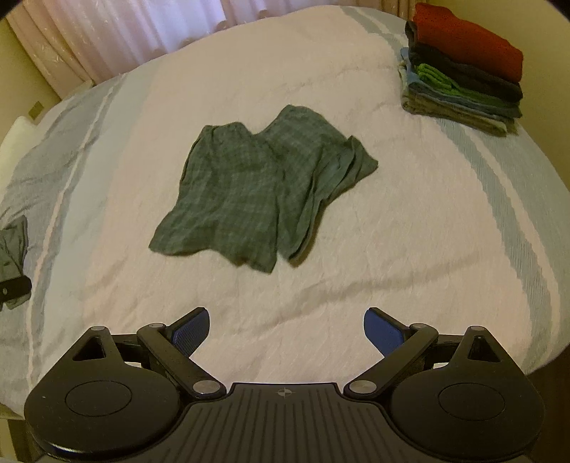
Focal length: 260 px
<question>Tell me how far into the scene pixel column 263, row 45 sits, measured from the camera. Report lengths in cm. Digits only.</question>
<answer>73.1</answer>
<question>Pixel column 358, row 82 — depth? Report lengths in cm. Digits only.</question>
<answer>56.1</answer>
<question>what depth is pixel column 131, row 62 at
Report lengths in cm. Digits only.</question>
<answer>126.8</answer>
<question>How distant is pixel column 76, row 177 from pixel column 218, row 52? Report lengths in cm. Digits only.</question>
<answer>67.2</answer>
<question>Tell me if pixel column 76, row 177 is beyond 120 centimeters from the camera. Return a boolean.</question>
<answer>False</answer>
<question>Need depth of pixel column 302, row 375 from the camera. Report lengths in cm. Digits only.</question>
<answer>33.2</answer>
